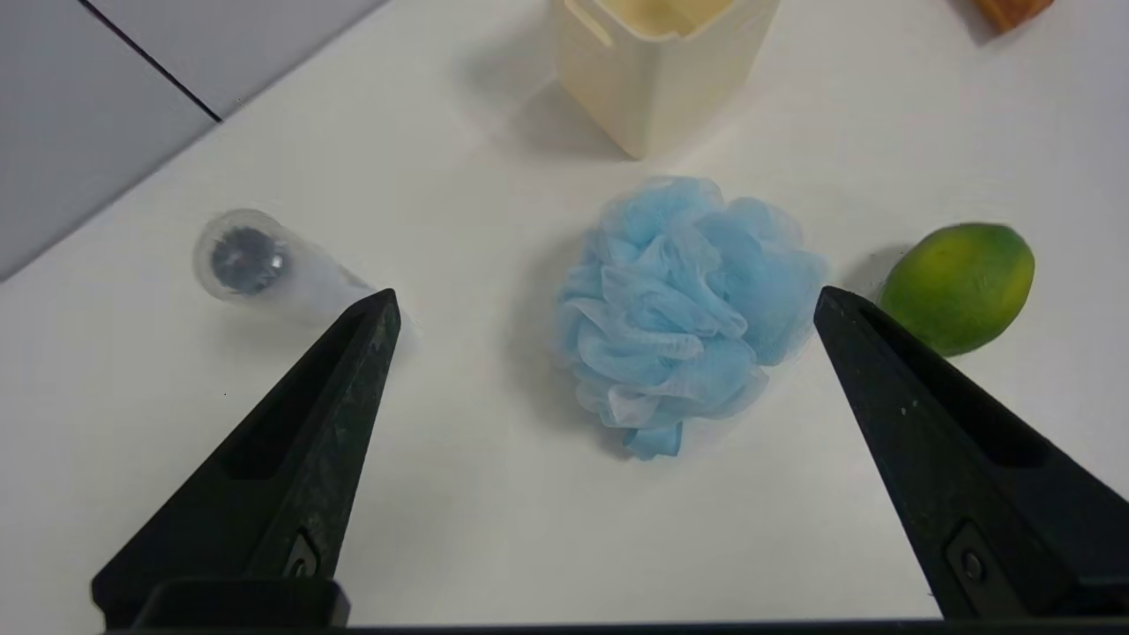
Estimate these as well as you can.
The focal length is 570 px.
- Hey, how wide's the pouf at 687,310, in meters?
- 0.138 meters
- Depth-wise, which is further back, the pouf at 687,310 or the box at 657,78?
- the box
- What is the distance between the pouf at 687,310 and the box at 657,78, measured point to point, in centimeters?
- 12.9 centimeters
